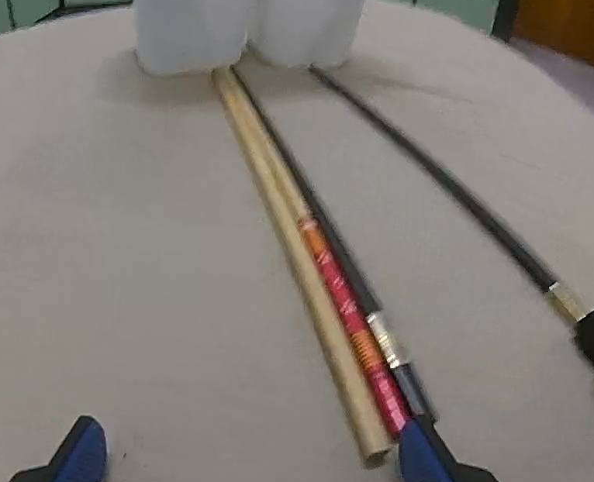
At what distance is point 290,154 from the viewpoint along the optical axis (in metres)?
0.20

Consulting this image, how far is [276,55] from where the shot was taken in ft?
0.93

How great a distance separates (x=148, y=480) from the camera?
0.335 ft

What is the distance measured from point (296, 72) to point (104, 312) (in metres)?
0.20

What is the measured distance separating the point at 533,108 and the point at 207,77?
0.21 m

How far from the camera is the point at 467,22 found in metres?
1.86

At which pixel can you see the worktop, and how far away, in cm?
(18, 277), 14.5 cm

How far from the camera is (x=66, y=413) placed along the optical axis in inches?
4.41

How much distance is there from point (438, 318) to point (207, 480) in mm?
89

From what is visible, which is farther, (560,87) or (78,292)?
(560,87)

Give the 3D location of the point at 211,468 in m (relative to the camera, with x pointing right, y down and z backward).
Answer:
(-0.021, 0.056, -0.107)

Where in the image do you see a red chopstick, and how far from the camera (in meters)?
[348, 311], 0.143 meters

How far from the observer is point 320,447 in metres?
0.11

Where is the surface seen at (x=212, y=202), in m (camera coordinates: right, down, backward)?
(-0.032, -0.015, -0.181)

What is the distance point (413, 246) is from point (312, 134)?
0.08 m

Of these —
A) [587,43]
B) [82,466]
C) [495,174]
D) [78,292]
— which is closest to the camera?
[82,466]

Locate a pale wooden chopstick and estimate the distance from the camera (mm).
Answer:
[290,253], 162 mm

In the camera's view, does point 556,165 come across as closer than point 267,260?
No

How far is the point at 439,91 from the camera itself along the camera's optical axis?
0.935ft

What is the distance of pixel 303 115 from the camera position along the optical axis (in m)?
0.24
